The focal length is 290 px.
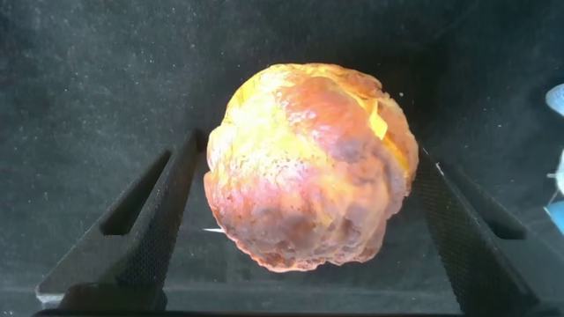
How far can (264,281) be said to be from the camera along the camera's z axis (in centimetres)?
19.3

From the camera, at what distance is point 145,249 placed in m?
0.078

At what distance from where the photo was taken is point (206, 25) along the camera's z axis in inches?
3.77

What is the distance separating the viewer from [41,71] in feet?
0.339

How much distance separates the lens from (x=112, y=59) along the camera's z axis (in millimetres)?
101

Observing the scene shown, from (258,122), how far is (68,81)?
0.258 ft

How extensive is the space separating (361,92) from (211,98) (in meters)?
0.057

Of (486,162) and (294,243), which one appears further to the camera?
(486,162)

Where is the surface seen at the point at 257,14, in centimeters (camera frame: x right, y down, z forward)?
(-0.7, -4.8, 9.4)

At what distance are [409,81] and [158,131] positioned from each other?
10.3cm

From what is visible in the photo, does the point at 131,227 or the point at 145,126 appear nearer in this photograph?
the point at 131,227

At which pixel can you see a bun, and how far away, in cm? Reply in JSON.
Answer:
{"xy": [310, 163], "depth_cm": 7.5}

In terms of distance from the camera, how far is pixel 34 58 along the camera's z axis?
0.100 meters

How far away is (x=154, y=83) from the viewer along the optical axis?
0.353ft

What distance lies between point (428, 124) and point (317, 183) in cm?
7.4

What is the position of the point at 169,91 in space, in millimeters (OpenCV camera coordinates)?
(-42, -27, 110)

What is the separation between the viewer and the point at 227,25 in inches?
3.78

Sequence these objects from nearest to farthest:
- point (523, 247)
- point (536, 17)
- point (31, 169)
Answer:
point (523, 247) < point (536, 17) < point (31, 169)
